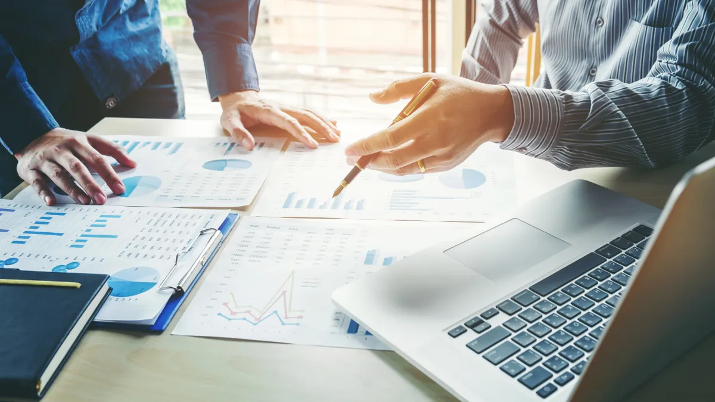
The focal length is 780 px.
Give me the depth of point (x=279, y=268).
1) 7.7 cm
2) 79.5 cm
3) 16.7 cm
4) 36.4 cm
2)
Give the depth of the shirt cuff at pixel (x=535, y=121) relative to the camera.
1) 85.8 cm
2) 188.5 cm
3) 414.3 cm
1)
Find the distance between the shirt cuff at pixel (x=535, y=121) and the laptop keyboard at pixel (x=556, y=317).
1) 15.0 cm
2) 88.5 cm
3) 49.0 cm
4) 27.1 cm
4)
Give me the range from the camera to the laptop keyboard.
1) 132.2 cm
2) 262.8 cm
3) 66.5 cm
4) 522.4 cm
3)
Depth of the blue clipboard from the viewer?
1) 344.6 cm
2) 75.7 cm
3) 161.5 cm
2)
